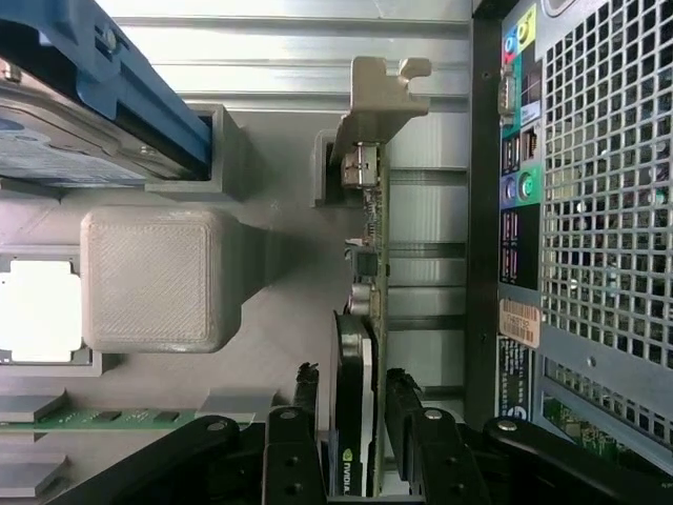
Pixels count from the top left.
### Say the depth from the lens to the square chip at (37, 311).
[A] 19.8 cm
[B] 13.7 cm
[A] 19.8 cm

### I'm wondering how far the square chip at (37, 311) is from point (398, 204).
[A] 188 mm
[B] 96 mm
[A] 188 mm

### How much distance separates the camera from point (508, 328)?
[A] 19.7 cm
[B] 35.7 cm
[A] 19.7 cm

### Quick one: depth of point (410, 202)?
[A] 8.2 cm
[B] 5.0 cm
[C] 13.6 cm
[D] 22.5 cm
[D] 22.5 cm

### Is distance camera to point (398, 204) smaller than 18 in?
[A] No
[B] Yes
[B] Yes

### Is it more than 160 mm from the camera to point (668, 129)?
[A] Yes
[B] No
[B] No

